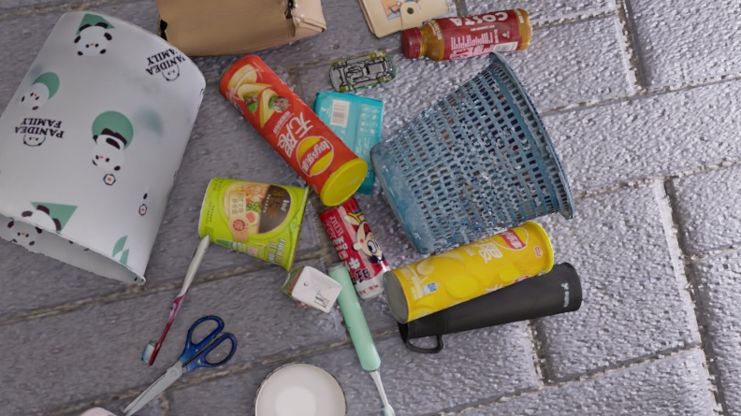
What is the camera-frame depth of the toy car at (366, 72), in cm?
114.7
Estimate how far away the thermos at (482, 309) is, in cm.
114.9
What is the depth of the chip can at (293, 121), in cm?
106.7
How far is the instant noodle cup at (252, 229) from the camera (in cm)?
107.4
